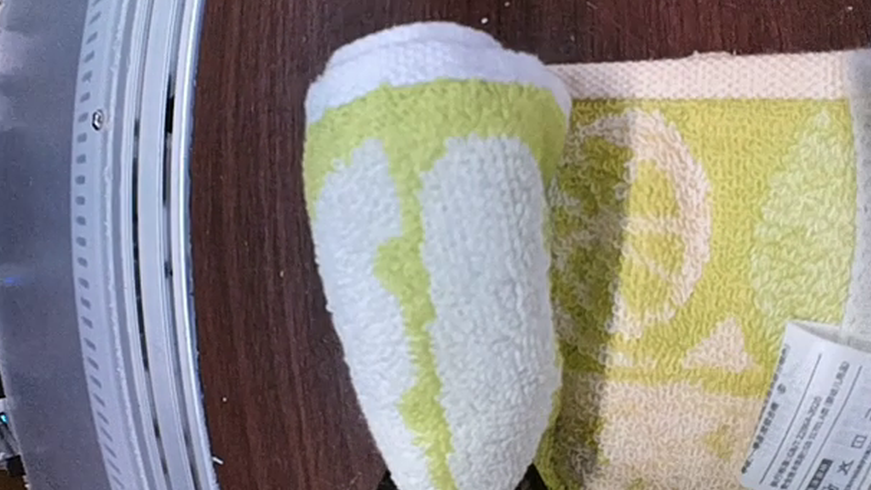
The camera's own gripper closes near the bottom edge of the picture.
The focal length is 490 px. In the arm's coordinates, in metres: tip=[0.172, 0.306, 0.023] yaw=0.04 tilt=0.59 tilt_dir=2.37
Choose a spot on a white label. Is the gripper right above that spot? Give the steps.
White label: pixel (830, 446)
Going straight down, the gripper lands at: (492, 442)
Error right in the picture ~ 0.071 m
Error up in the picture ~ 0.013 m
Picture right, in the arm's axes = (cos(yaw), sin(yaw)) = (cos(0.04), sin(0.04)) = (0.999, 0.040)
Picture up, in the arm's axes = (-sin(yaw), cos(yaw)) = (-0.040, 0.999)
Move = error right * picture right + error up * picture up = 0.071 * (0.999, 0.040) + 0.013 * (-0.040, 0.999) = (0.070, 0.016) m
Goal = tip + move = (0.172, 0.306) + (0.070, 0.016) = (0.242, 0.322) m
Distance to move = sqrt(0.070**2 + 0.016**2) = 0.072 m
Lined up (within 0.02 m)? 0.072 >= 0.02, so no
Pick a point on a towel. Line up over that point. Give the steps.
Towel: pixel (434, 137)
Going straight down, the gripper lands at: (492, 442)
Error right in the picture ~ 0.010 m, after correcting for the viewing angle (in raw pixels, the point is left of the landing spot)
Error up in the picture ~ 0.065 m
Picture right, in the arm's axes = (cos(yaw), sin(yaw)) = (cos(0.04), sin(0.04)) = (0.999, 0.040)
Picture up, in the arm's axes = (-sin(yaw), cos(yaw)) = (-0.040, 0.999)
Move = error right * picture right + error up * picture up = 0.010 * (0.999, 0.040) + 0.065 * (-0.040, 0.999) = (0.007, 0.065) m
Goal = tip + move = (0.172, 0.306) + (0.007, 0.065) = (0.179, 0.371) m
Distance to move = sqrt(0.007**2 + 0.065**2) = 0.065 m
Already lined up (within 0.02 m)? 0.065 >= 0.02, so no
